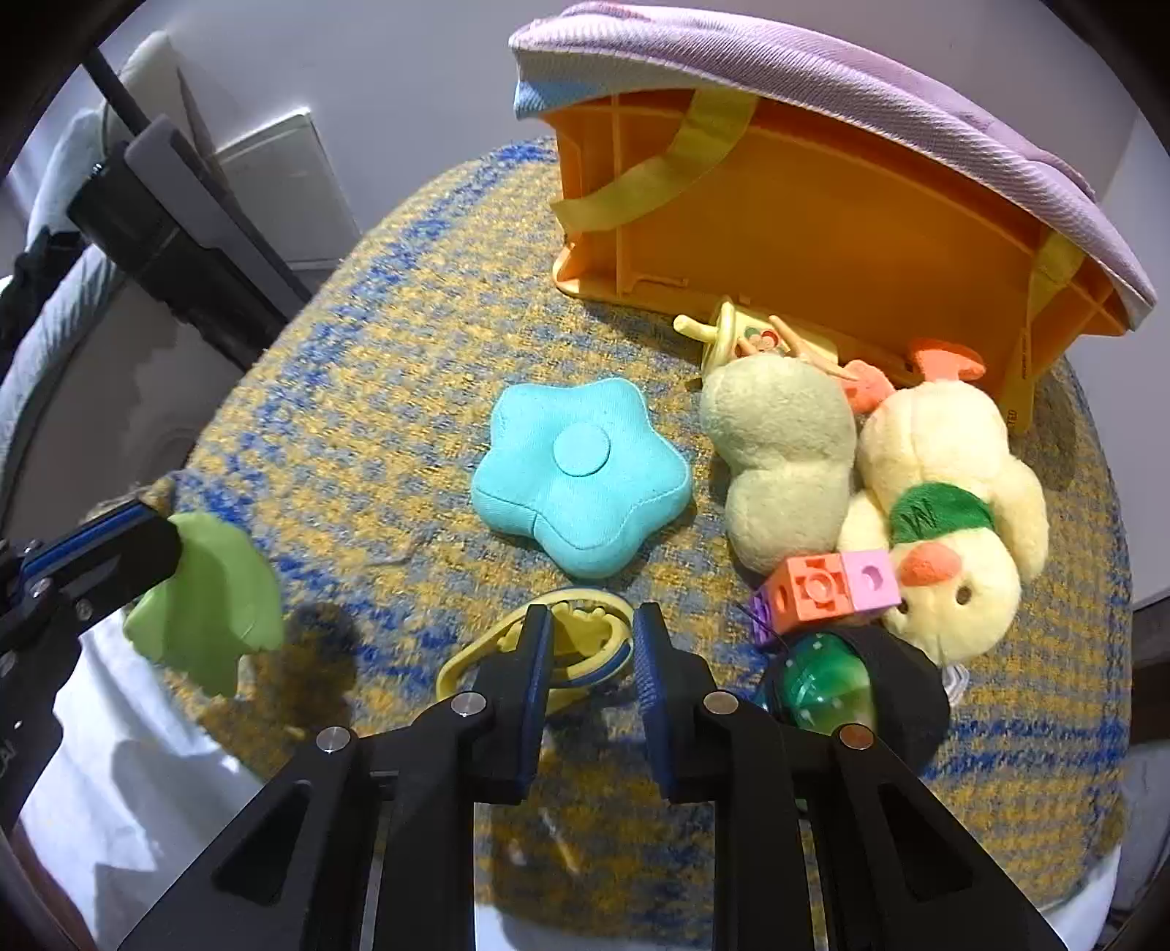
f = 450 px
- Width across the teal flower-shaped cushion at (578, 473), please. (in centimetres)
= 7.9
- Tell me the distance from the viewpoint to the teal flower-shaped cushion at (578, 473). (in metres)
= 0.160
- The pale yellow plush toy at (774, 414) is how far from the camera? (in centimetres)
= 14.0
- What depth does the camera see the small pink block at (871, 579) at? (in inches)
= 5.0
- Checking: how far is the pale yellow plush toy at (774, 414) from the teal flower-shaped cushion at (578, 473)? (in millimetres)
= 71
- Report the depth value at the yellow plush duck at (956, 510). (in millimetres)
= 119
